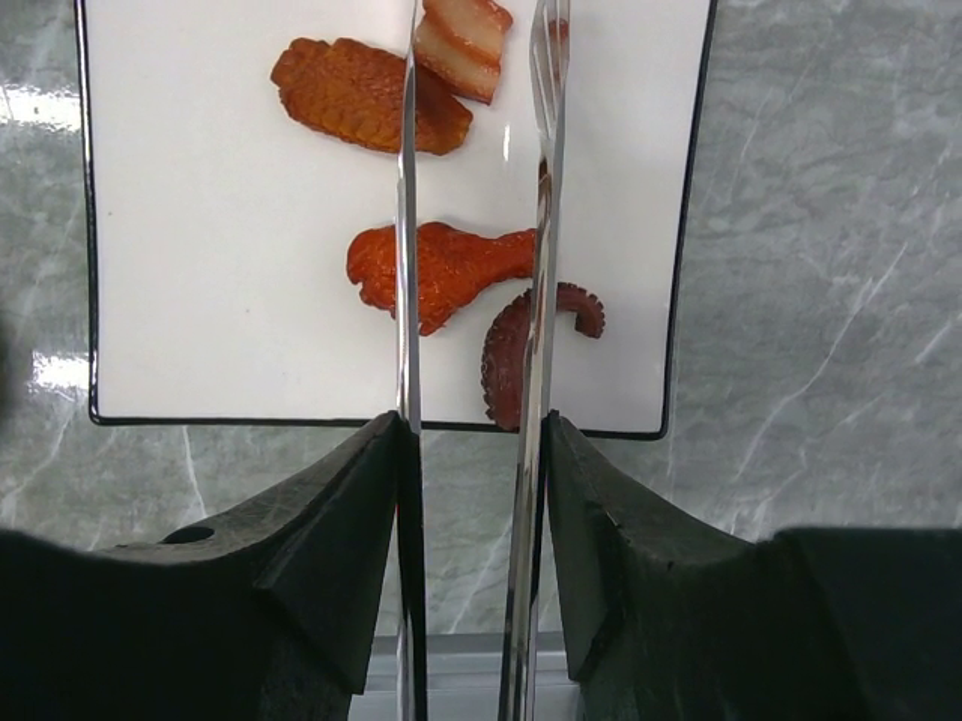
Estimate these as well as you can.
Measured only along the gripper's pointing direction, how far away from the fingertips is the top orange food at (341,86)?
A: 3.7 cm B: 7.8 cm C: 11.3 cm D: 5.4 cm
C
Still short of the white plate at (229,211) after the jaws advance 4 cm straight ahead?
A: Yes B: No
A
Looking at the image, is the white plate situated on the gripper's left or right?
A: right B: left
B
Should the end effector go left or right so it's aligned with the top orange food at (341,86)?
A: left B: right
A
